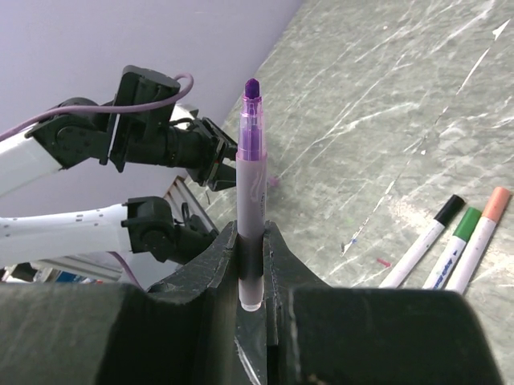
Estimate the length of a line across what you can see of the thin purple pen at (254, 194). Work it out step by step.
Physical size ≈ 1.0 cm
Edges: (237, 194), (265, 194)
Apparent size = 265 - 237 = 28 px
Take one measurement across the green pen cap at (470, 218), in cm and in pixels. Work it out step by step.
Physical size ≈ 3.0 cm
Edges: (460, 237), (476, 208)
Apparent size = sqrt((476 - 460)^2 + (237 - 208)^2) = 33 px
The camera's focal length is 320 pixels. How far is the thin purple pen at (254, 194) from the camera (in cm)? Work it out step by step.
Distance from the camera = focal length * physical size / apparent size = 320 * 1.0 / 28 = 11.4 cm
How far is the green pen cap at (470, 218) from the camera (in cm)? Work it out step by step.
Distance from the camera = focal length * physical size / apparent size = 320 * 3.0 / 33 = 29.1 cm
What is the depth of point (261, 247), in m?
0.127
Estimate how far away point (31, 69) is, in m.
0.592
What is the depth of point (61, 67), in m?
0.612
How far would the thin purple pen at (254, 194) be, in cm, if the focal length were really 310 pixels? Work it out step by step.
Distance from the camera = focal length * physical size / apparent size = 310 * 1.0 / 28 = 11.1 cm
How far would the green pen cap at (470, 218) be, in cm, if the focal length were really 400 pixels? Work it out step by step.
Distance from the camera = focal length * physical size / apparent size = 400 * 3.0 / 33 = 36.4 cm
